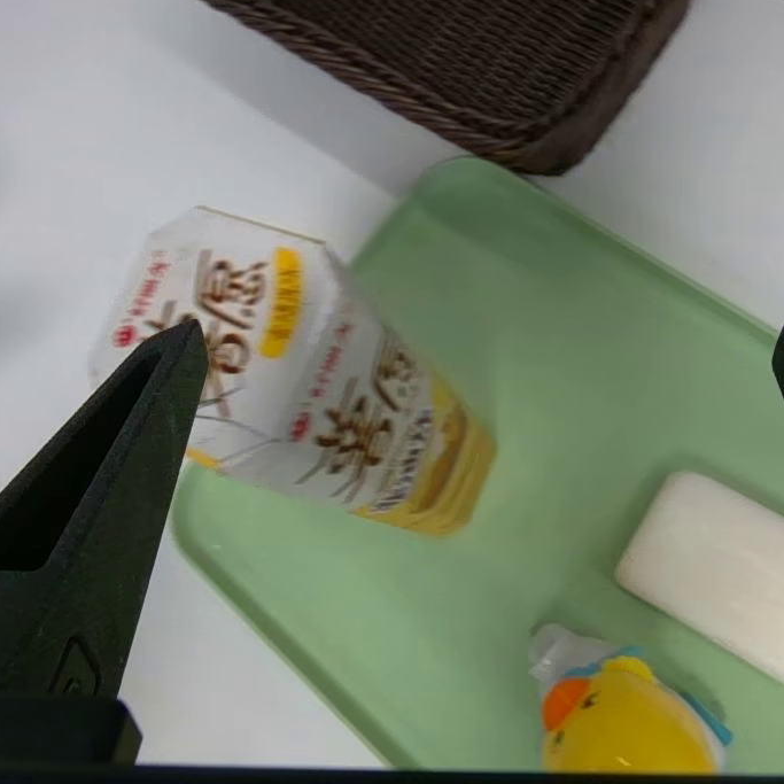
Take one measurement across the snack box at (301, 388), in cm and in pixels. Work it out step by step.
Real size ≈ 5.6 cm
Endpoints: (260, 485), (349, 277)
Size in the image = √((349 - 260)² + (485 - 277)²) = 226 px
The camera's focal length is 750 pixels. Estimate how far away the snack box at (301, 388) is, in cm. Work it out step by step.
Distance = focal length · real size / size in the image = 750 · 5.6 / 226 = 18.6 cm
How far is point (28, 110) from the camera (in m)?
0.518
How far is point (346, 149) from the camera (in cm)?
44.3
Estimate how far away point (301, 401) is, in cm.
17.6
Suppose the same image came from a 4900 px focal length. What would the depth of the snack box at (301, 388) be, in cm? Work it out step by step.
Distance = focal length · real size / size in the image = 4900 · 5.6 / 226 = 121.4 cm
